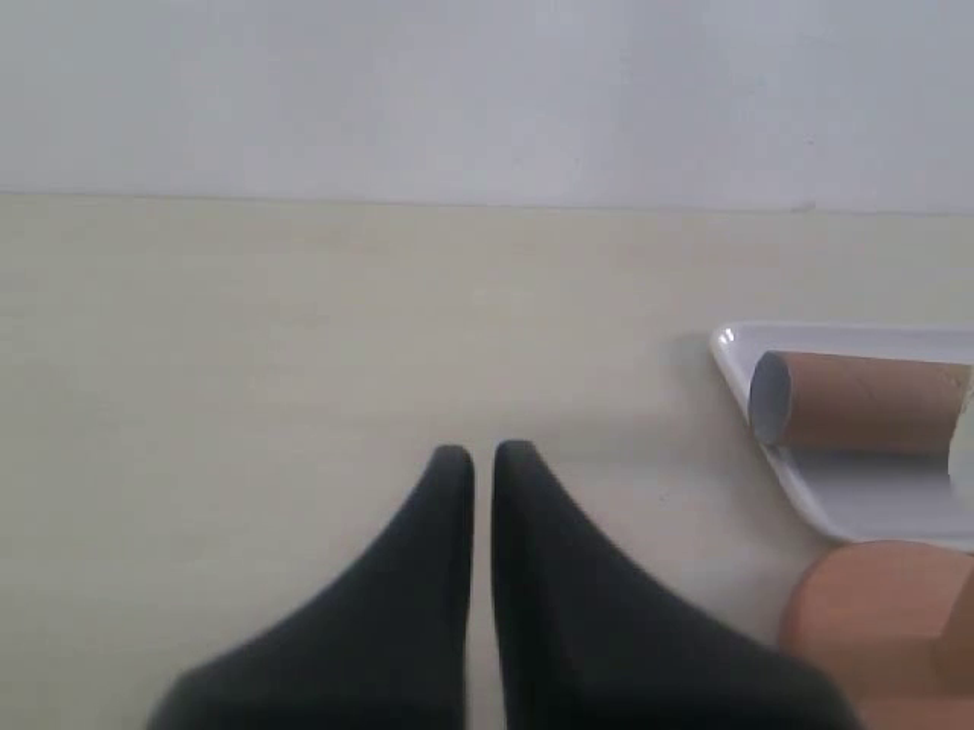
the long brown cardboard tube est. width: 47 millimetres
